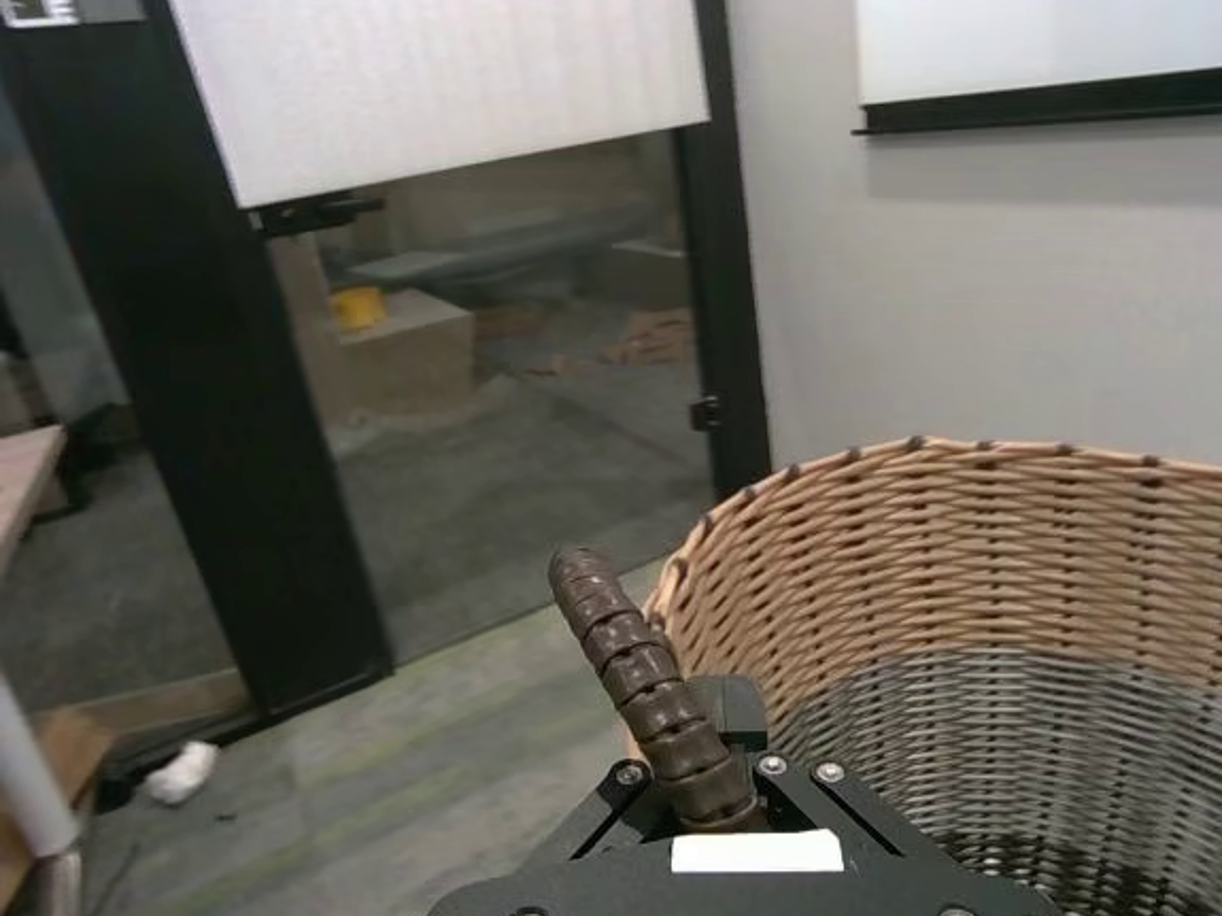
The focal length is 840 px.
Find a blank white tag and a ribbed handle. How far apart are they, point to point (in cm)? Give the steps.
Blank white tag: at (755, 855), depth ≈ 11.0 cm
Ribbed handle: at (640, 689), depth ≈ 12.9 cm
Difference across the image ≈ 2.3 cm
Depth difference = 12.9 - 11.0 = 1.9 cm
Distance = √(difference across the image² + depth difference²) = √(2.3² + 1.9²) = 3.0 cm
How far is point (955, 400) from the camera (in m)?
1.581
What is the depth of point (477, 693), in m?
1.730
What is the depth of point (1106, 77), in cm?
115.7
